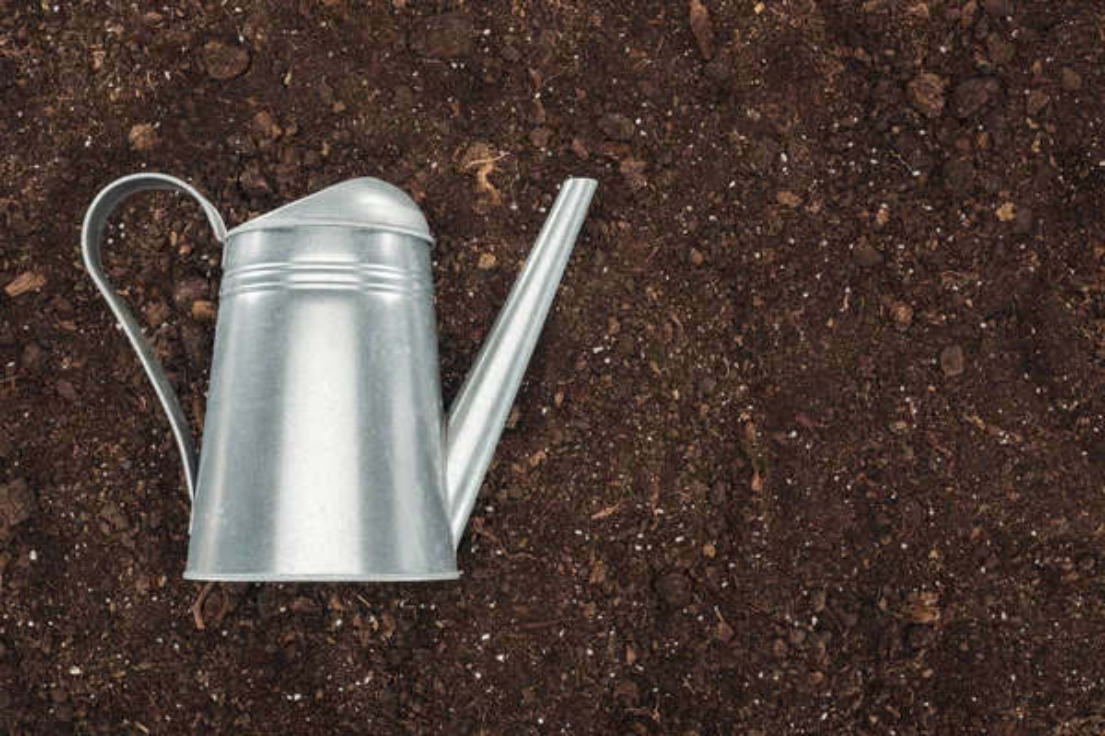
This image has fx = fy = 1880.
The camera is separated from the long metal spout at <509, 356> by 114.8 cm.
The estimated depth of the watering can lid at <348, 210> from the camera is 109.3 cm.
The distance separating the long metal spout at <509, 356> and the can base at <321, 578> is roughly 17.9 cm.
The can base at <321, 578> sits 108.6 cm from the camera.
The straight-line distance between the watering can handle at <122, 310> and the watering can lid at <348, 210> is 15.3 cm.
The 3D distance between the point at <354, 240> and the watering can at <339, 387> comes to 8.6 cm.
